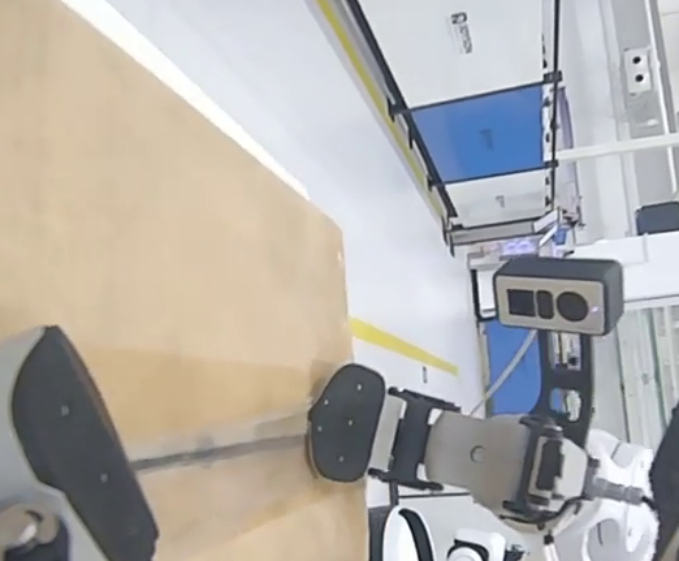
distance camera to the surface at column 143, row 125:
0.20 metres
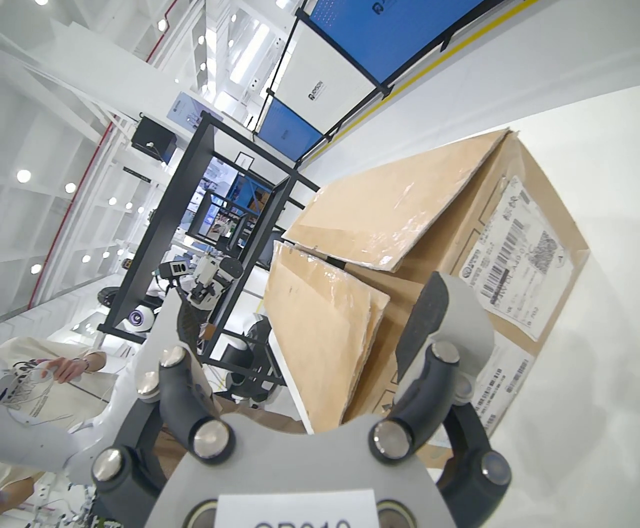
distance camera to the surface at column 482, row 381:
0.18 metres
